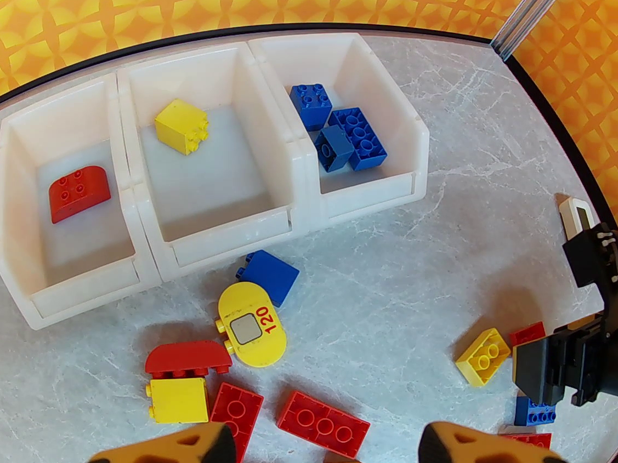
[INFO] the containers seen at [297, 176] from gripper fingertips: 197 mm.
